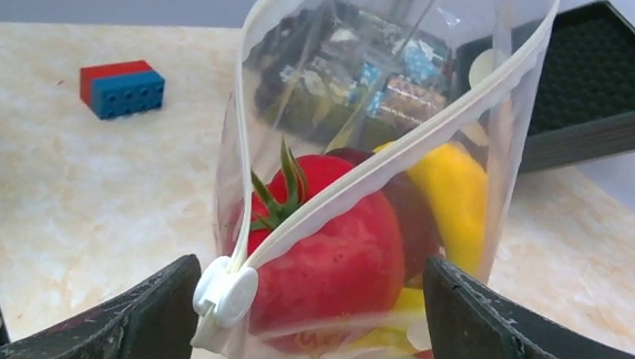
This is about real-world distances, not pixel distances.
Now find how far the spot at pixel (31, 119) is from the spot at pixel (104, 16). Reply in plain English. The spot at pixel (31, 119) lies at a distance from the spot at pixel (104, 16) of about 27 cm.
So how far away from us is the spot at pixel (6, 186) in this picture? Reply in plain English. The depth of the spot at pixel (6, 186) is 35 cm.
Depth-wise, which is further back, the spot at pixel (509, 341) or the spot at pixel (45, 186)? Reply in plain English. Of the spot at pixel (509, 341) and the spot at pixel (45, 186), the more remote from the camera is the spot at pixel (45, 186).
